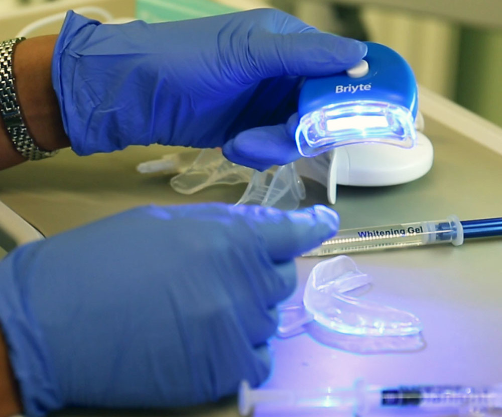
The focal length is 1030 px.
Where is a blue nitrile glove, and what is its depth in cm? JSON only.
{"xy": [193, 82], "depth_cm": 54.1}
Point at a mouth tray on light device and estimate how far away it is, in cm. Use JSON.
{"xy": [354, 126], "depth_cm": 50.6}
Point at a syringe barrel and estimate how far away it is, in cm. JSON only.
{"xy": [392, 236], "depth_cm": 50.5}
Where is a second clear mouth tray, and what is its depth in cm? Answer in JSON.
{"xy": [344, 305], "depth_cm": 45.9}
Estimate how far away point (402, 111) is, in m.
0.50
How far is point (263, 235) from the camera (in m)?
0.43
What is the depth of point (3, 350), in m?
0.41
